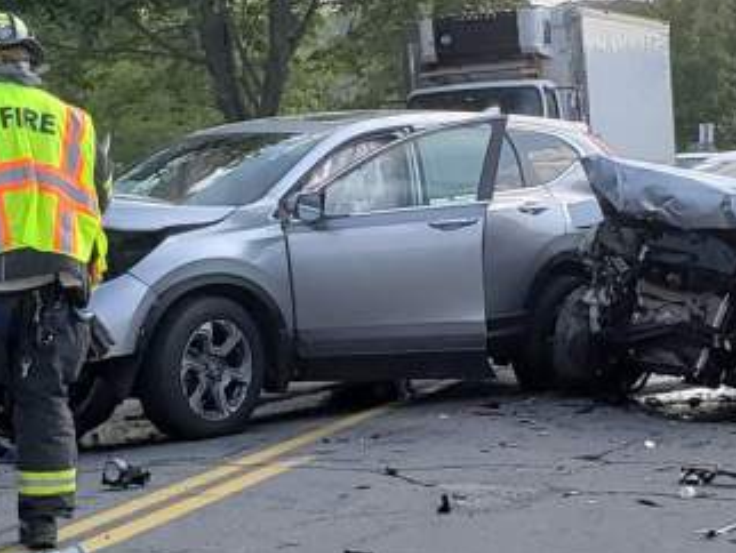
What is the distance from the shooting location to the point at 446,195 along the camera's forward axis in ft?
36.0

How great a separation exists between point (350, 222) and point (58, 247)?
12.3 feet

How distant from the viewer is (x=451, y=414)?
35.3 ft

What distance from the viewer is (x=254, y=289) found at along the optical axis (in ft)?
32.7

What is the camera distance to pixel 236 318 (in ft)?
32.3

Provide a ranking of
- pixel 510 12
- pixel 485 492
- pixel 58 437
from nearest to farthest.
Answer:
pixel 58 437, pixel 485 492, pixel 510 12

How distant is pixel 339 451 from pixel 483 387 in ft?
8.83

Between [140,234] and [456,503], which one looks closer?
[456,503]

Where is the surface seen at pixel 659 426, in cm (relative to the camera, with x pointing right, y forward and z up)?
(161, 1033, -83)

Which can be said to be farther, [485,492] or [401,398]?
[401,398]

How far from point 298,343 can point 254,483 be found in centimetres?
188

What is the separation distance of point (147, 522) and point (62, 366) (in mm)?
926

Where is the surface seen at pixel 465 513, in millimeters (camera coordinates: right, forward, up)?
(406, 7830, -989)

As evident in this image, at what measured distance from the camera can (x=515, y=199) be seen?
11.2 metres

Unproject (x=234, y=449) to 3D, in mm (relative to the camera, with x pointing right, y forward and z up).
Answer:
(-672, 9476, -869)

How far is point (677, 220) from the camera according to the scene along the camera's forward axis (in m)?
10.3

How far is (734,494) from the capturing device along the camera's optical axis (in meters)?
8.19

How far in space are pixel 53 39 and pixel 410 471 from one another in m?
25.5

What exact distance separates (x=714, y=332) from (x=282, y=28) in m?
22.8

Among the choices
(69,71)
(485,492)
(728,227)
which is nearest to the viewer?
(485,492)

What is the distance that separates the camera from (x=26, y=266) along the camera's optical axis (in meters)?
6.83

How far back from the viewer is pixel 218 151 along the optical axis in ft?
36.1

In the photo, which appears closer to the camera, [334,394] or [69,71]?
[334,394]
